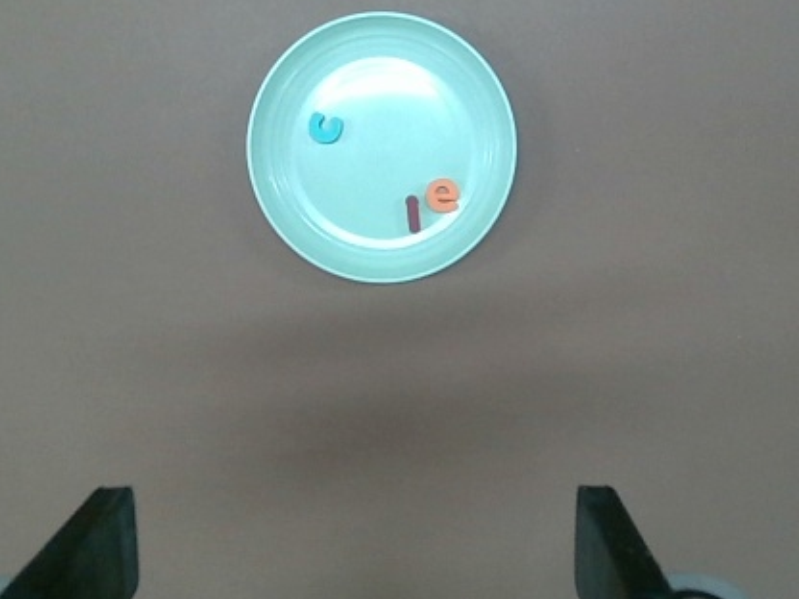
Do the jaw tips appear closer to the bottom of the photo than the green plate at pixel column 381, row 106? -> yes
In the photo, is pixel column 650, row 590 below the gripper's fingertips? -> yes
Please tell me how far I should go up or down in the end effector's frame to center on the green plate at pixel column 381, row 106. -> up: 0.11 m
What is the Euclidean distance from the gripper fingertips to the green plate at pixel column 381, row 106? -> 0.42 m
